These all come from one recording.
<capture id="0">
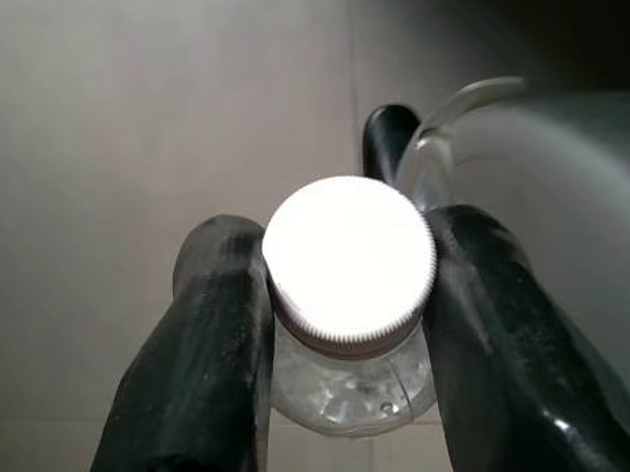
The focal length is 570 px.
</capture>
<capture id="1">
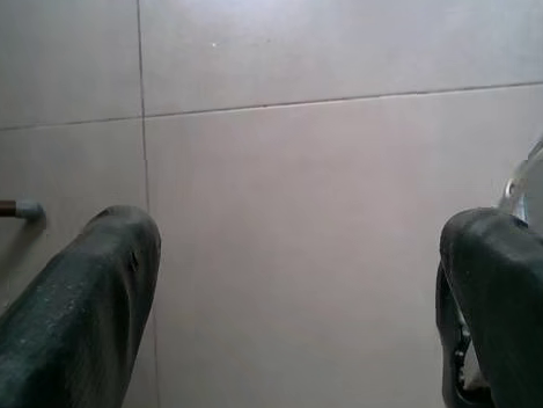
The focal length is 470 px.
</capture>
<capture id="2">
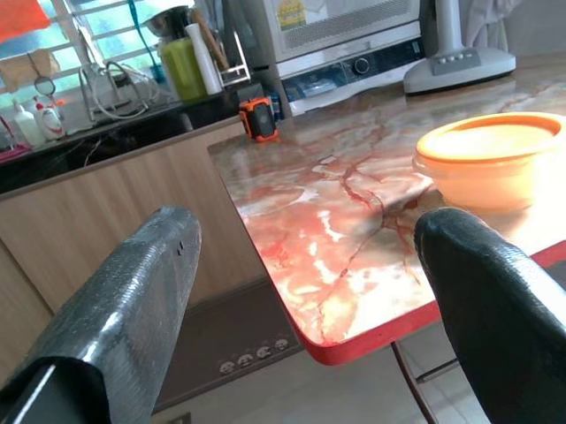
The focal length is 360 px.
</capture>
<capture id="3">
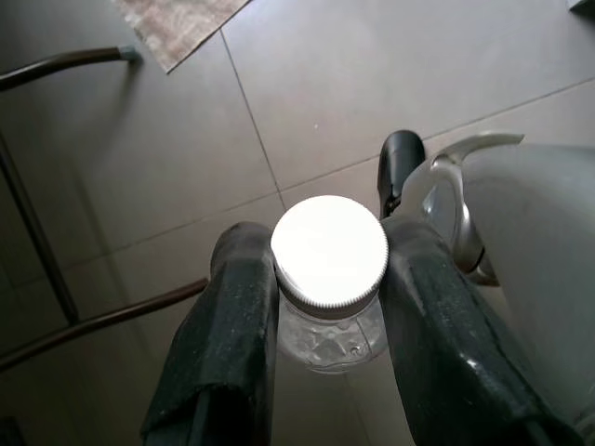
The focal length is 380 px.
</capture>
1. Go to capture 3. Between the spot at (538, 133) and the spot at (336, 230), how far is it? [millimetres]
621
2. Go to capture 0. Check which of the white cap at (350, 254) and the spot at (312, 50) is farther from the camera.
spot at (312, 50)
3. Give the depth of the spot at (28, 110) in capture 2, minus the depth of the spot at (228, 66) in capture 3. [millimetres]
677
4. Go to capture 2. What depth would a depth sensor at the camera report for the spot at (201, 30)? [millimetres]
1114
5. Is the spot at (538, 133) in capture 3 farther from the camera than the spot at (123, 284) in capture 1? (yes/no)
Yes
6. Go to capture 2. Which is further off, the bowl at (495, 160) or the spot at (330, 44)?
spot at (330, 44)
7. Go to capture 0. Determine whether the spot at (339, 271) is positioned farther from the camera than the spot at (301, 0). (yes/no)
No
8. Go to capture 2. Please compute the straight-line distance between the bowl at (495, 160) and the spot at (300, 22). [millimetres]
902
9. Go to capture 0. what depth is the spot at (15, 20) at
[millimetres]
614
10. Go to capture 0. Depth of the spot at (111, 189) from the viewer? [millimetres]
647
